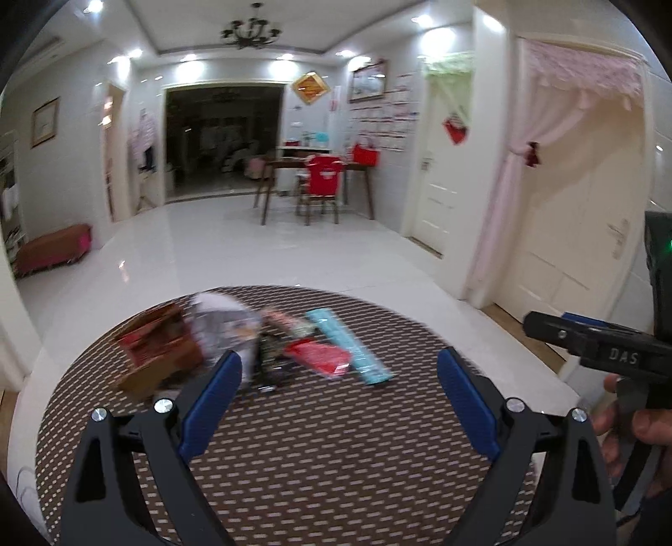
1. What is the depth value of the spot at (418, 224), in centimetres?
The spot at (418, 224) sits about 286.7 cm away.
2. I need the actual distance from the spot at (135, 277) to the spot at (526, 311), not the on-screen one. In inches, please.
That's roughly 122.2 in.
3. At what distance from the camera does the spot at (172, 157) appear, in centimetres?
400.6 cm.
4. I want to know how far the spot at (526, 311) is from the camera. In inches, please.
Somewhere near 62.1 in.
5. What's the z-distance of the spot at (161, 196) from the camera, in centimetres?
Roughly 353.3 cm from the viewpoint.
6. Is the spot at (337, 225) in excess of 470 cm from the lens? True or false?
False.
